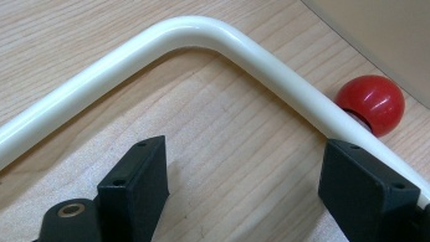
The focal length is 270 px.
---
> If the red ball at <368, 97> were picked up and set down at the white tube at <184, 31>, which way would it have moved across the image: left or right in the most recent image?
Left
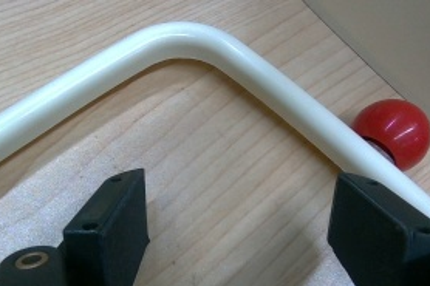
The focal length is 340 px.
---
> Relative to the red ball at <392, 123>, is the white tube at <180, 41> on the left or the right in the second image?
Left
